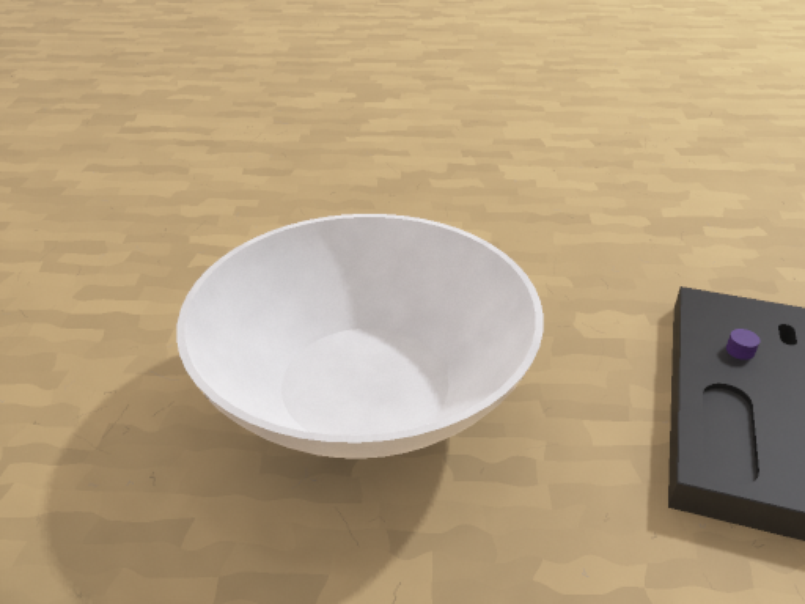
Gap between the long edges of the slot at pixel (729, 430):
0.8 in
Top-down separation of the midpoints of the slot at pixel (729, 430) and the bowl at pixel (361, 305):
6.0 in
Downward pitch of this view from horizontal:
37°
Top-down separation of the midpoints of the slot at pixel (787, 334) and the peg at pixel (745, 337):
1.1 in
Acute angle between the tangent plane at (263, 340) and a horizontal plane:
45°
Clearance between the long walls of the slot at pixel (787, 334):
0.3 in
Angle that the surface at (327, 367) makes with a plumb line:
90°
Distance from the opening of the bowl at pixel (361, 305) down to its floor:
1.7 in
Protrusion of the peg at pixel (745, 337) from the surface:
0.3 in
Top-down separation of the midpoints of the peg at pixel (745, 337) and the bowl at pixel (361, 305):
6.7 in
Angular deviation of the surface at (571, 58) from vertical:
90°
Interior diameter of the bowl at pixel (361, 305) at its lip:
5.5 in
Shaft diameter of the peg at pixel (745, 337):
0.5 in
